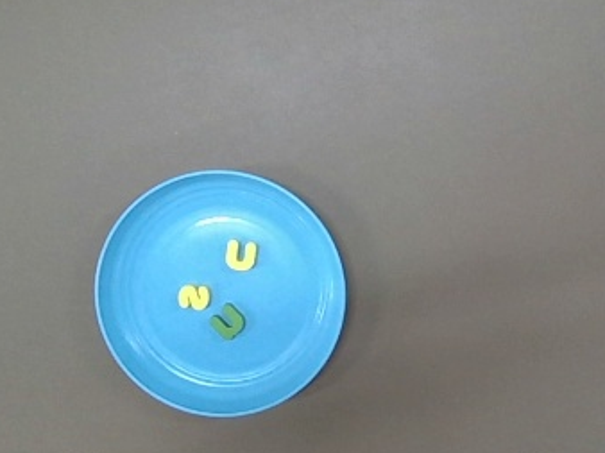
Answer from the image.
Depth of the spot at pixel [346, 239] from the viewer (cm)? 56.6 cm or so.
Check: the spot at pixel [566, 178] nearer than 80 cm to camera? yes
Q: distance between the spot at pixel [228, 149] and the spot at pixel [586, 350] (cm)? 33.8 cm
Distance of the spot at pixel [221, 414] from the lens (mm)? I'd say 562 mm.
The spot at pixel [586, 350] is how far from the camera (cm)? Roughly 56.1 cm.
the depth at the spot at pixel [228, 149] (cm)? Depth: 56.5 cm.
